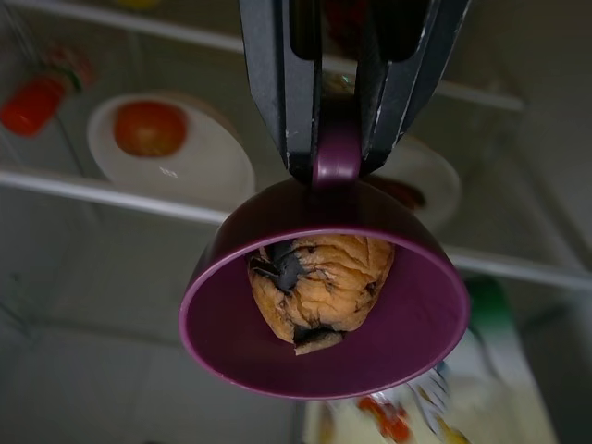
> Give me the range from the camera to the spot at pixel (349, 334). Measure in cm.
16.7cm
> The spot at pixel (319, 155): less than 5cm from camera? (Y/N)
N
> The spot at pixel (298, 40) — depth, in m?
0.065m
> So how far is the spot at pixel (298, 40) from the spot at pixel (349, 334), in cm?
13.3cm
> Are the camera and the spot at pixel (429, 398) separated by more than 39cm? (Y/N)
N
